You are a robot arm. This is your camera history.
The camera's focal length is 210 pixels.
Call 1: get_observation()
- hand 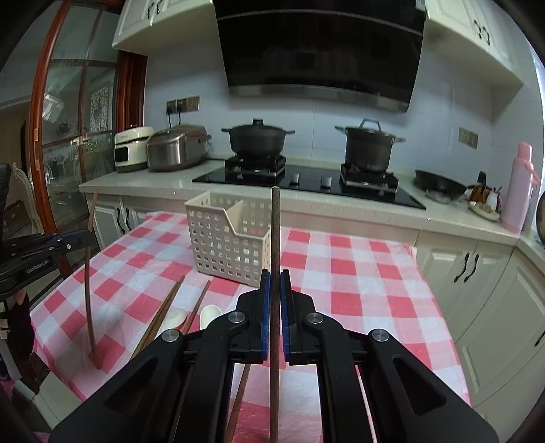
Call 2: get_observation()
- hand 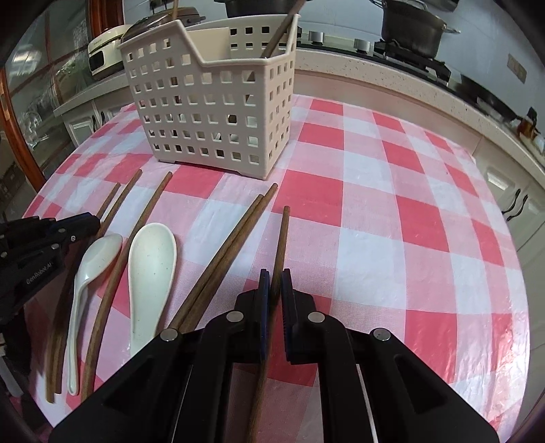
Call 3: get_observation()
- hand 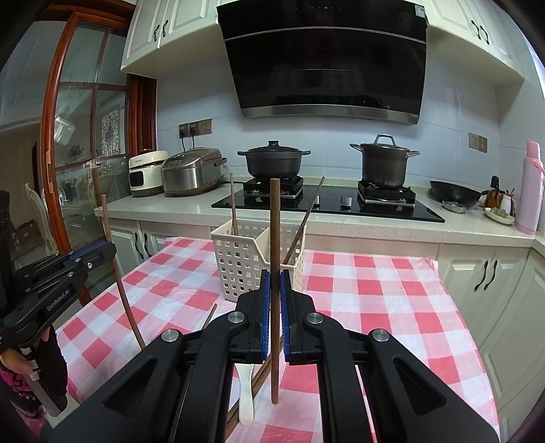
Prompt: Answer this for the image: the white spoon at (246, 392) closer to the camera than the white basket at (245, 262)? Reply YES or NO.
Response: YES

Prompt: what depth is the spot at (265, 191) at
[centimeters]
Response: 80.9

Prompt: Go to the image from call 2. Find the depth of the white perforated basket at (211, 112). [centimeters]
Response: 14.4

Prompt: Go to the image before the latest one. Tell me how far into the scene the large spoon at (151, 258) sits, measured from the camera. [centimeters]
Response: 12.5

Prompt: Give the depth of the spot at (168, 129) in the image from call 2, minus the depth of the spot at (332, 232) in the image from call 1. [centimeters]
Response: -41.3

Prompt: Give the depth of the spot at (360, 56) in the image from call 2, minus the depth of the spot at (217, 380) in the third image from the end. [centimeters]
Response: 24.3

